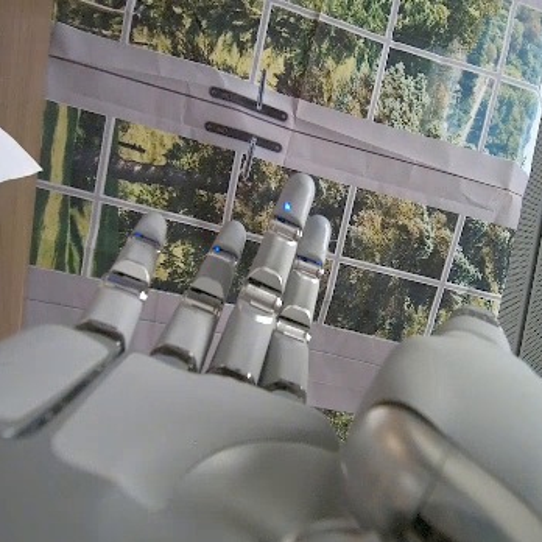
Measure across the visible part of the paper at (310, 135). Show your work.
Real span ≈ 77.9 cm
Edge pixels: (50, 60), (521, 196)
Apparent span = √((521 - 50)² + (196 - 60)²) = 490 px
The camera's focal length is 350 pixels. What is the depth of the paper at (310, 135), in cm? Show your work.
Depth = focal length × real span / apparent span = 350 × 77.9 / 490 = 55.6 cm
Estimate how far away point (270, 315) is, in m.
0.126
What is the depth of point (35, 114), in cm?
49.0
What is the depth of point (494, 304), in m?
0.634
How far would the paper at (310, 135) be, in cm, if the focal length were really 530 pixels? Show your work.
Depth = focal length × real span / apparent span = 530 × 77.9 / 490 = 84.3 cm
